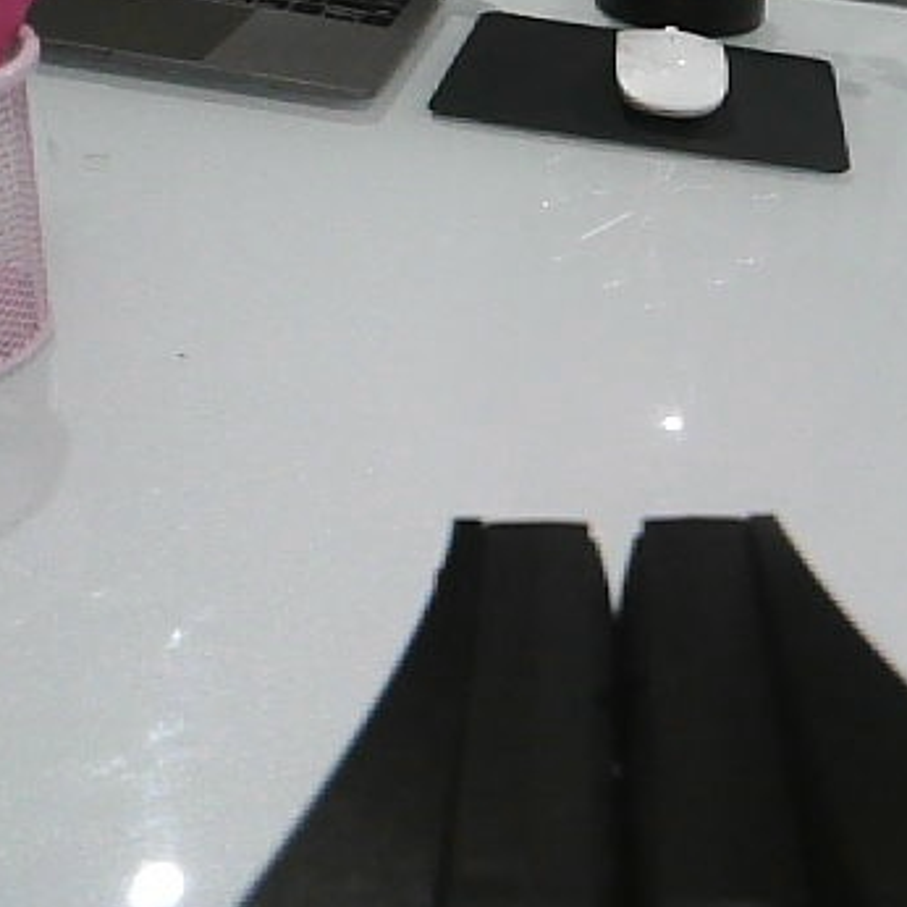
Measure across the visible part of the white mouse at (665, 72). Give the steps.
Real size ≈ 5.7 cm
Endpoints: (617, 72), (727, 72)
Size in the image = 727 - 617 = 110 px
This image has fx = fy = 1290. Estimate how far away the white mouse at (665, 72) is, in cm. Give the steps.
Distance = focal length * real size / size in the image = 1290 * 5.7 / 110 = 66.8 cm
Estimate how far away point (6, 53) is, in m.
0.405
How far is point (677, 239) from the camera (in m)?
0.544
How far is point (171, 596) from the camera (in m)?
0.337
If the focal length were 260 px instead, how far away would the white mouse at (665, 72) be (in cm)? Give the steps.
Distance = focal length * real size / size in the image = 260 * 5.7 / 110 = 13.5 cm
